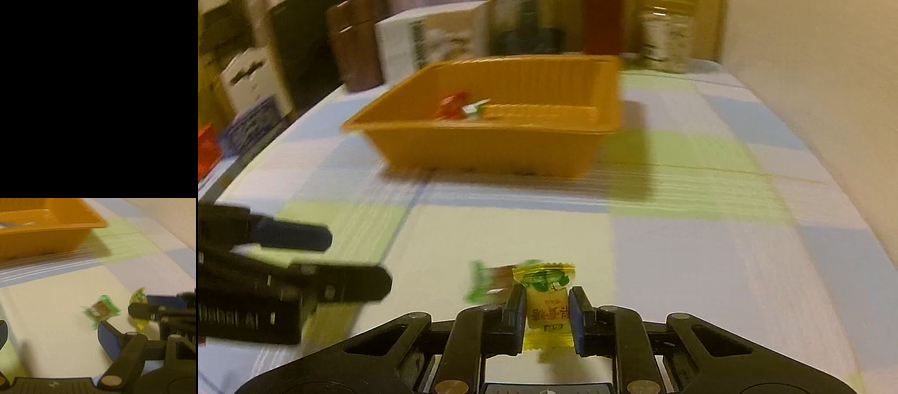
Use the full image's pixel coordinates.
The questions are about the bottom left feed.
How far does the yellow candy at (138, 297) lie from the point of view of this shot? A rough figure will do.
23 cm
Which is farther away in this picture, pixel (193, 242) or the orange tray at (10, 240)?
Pixel (193, 242)
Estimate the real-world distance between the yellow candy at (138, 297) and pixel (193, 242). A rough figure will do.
35 cm
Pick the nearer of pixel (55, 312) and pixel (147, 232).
Pixel (55, 312)
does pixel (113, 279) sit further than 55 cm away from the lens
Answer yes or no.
No
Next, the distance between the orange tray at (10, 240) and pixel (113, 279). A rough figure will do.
16 cm
